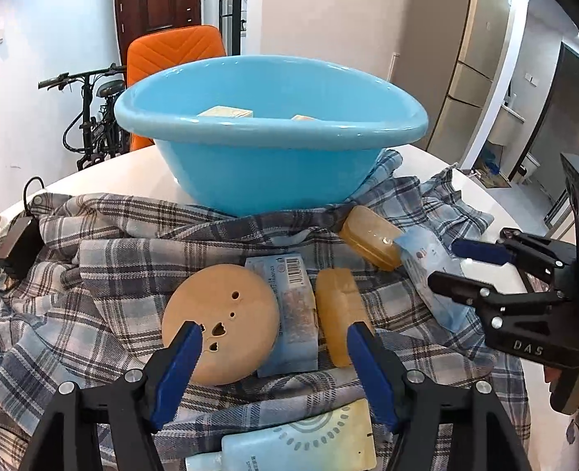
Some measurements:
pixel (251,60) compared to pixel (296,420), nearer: pixel (296,420)
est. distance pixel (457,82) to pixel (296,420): 1.650 metres
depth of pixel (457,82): 1.013 metres
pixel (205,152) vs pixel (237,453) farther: pixel (205,152)
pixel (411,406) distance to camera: 0.058 metres
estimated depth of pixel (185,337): 0.092 metres
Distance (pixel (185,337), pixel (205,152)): 0.116 metres
